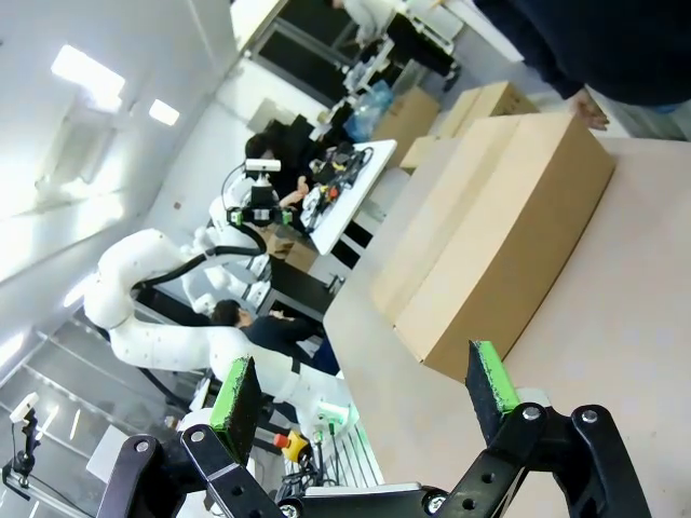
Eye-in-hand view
Camera-to-spot at pixel [532, 291] range? Answer: around 0.4 metres
Where along the depth axis is the spot at pixel [650, 348], counting from the camera? Answer: around 0.3 metres
Figure out whether the box at [497, 227] or the spot at pixel [84, 140] is nearer the camera. Answer: the box at [497, 227]
Tell me how far into the scene the spot at pixel [55, 172] sits, measured from the camera. Answer: around 2.3 metres
Give me the depth of the spot at pixel [105, 380]. Answer: around 3.5 metres
Tell me how far into the scene the spot at pixel [337, 223] sits, measured from the camera. Answer: around 1.8 metres
Estimate depth: the spot at pixel [360, 332]. Answer: around 0.9 metres
